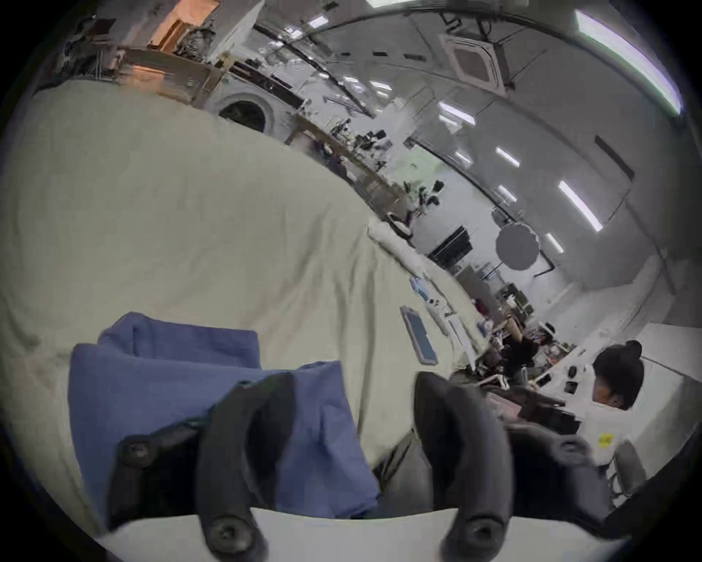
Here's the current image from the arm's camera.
nearer the camera, the spot at pixel (276, 266) or the spot at pixel (354, 149): The spot at pixel (276, 266)
the spot at pixel (284, 131) observed depth: 121 centimeters
more distant of the spot at pixel (298, 345) / the spot at pixel (344, 164): The spot at pixel (344, 164)
nearer the camera, the spot at pixel (356, 312) or the spot at pixel (225, 303): The spot at pixel (225, 303)
direct distance the spot at pixel (284, 131)–the spot at pixel (344, 164): 318 centimeters
the spot at pixel (225, 303)–the spot at pixel (356, 312) distance: 21 centimeters
